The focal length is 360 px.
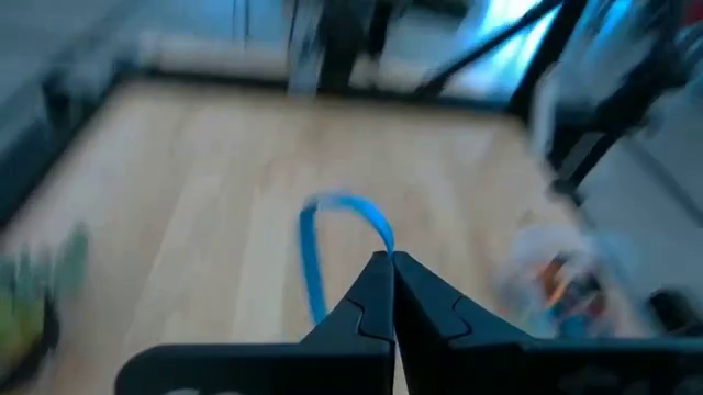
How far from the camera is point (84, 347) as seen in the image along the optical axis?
298 mm

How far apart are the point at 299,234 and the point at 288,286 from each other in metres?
0.067

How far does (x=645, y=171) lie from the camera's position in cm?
201.2

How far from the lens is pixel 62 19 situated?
2.181 meters

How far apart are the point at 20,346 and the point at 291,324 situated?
0.198 metres

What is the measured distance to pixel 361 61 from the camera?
0.635m

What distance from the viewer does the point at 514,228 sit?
46.9cm

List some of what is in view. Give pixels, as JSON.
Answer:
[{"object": "thin blue rubber band", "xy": [313, 247]}]

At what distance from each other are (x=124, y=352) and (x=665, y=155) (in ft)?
9.304

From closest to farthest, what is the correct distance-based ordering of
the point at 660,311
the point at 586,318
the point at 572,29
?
the point at 586,318 < the point at 660,311 < the point at 572,29

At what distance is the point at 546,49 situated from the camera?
61.0cm

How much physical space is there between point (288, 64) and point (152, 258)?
1.358 feet

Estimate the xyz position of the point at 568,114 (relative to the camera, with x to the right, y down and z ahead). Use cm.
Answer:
(42.5, -17.2, 70.1)

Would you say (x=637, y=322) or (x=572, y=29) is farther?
(x=572, y=29)

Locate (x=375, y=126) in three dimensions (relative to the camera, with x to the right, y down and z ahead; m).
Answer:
(0.033, -0.119, 0.571)

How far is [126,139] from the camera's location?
46.6 cm

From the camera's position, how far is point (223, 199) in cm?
42.6

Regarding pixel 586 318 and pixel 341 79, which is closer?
pixel 586 318
